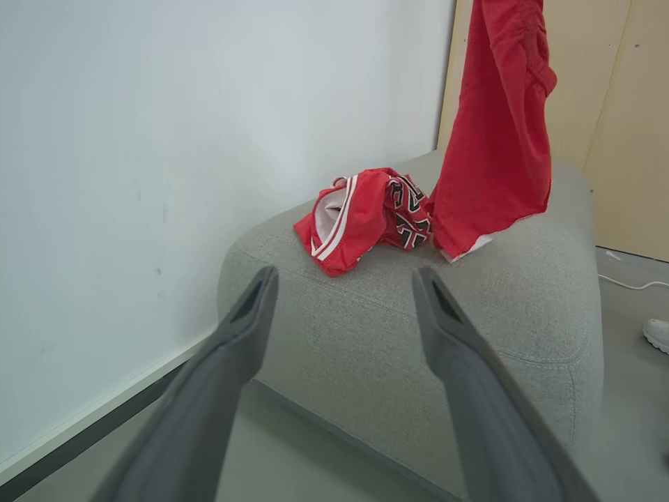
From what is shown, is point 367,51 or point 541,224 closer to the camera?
point 541,224

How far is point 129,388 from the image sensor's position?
60.1 cm

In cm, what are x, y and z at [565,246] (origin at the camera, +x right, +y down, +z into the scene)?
(37.2, -0.8, 52.8)

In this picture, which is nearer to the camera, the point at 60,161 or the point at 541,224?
the point at 60,161

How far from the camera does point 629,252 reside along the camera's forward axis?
1344 mm

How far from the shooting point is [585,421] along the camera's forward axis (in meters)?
0.345

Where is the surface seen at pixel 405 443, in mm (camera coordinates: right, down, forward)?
(95, 255, 433)

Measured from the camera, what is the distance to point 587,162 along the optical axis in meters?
1.322

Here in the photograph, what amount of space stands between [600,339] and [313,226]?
0.405m

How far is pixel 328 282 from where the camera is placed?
0.461 meters

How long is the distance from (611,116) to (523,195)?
1247 millimetres

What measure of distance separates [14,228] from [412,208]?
1.686 ft

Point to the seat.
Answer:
[419,328]

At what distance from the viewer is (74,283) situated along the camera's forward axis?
50.1 cm

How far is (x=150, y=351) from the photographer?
63.9 cm

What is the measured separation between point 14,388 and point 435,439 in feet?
1.923

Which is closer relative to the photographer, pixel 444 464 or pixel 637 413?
pixel 444 464

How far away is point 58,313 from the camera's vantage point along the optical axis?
49.1 centimetres
